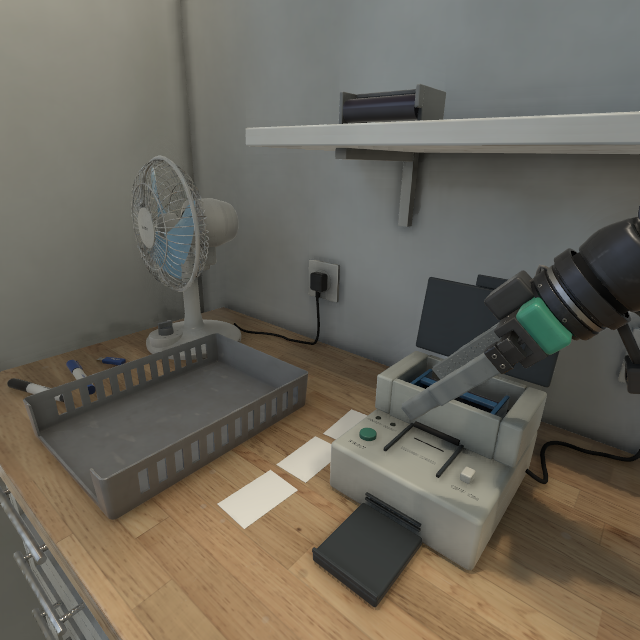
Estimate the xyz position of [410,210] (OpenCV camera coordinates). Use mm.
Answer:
(161, -195, 747)

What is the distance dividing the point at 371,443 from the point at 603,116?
1.319 feet

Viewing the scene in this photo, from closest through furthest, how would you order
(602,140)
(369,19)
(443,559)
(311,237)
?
(602,140) < (443,559) < (369,19) < (311,237)

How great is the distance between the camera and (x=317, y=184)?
2.885ft

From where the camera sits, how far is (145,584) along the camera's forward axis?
1.367 feet

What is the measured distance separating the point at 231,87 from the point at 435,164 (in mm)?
548

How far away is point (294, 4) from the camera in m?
0.804

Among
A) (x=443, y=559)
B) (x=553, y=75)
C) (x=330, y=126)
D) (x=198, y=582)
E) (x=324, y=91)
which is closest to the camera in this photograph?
(x=198, y=582)

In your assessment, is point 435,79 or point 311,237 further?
point 311,237

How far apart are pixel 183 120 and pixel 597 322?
3.552ft

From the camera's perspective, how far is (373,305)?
867mm

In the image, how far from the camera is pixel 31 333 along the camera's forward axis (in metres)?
0.933

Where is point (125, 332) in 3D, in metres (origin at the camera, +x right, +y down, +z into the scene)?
(-0.511, 0.033, 1.102)

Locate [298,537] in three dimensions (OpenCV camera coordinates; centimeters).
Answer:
(-2.4, 24.5, 47.3)

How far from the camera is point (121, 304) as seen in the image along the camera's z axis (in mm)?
1075

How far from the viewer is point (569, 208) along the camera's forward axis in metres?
0.601

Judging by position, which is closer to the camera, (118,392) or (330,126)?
(330,126)

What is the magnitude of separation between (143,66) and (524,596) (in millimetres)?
1197

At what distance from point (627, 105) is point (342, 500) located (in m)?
0.615

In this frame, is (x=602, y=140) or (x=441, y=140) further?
(x=441, y=140)

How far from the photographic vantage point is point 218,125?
1028 millimetres

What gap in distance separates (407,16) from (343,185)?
28.9cm

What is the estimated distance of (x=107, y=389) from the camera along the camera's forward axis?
2.501 ft
